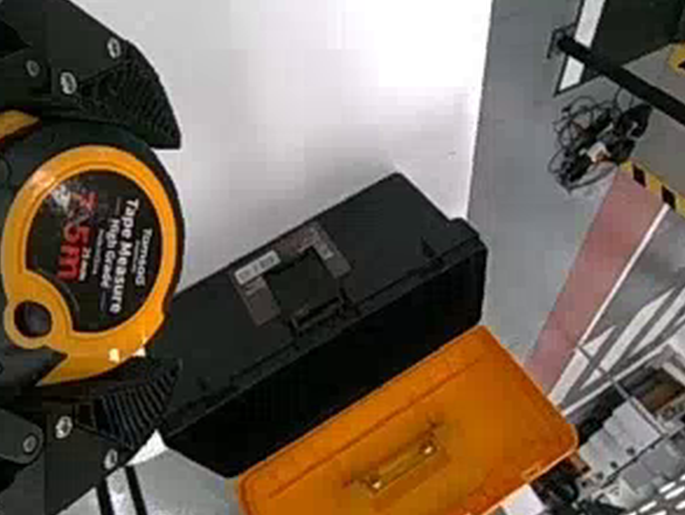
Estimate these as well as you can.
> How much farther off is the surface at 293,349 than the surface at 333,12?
around 2.6 inches
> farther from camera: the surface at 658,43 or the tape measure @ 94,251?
the surface at 658,43
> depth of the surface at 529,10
around 61.6 inches
